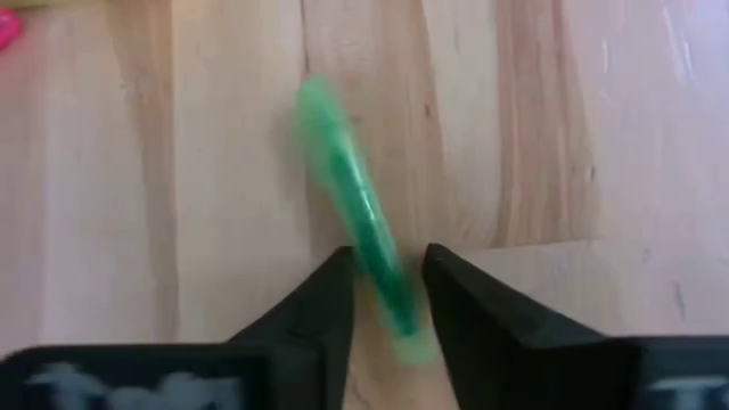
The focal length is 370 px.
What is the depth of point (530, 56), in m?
0.104
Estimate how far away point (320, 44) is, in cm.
11.0
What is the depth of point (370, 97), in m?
0.107
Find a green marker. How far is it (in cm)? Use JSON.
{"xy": [343, 171], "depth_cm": 10.4}
